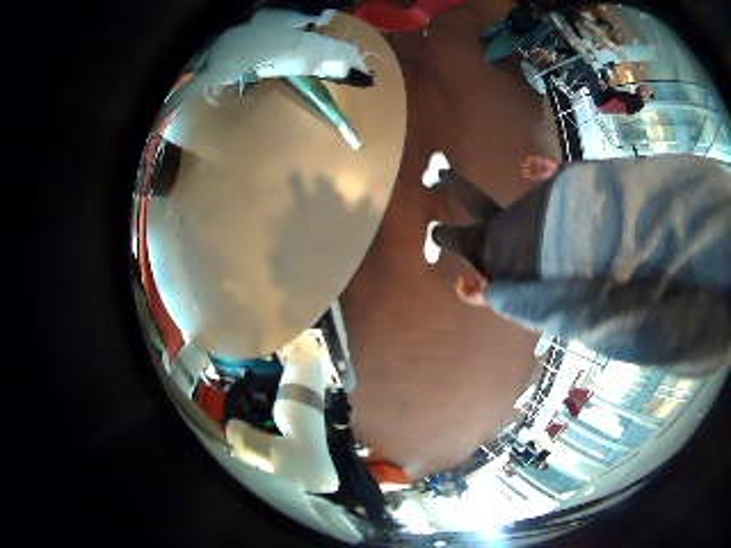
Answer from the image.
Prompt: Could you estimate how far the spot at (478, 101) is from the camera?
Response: ~127.5 centimeters

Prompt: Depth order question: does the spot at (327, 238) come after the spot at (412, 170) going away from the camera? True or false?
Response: False

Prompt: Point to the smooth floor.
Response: (435, 343)

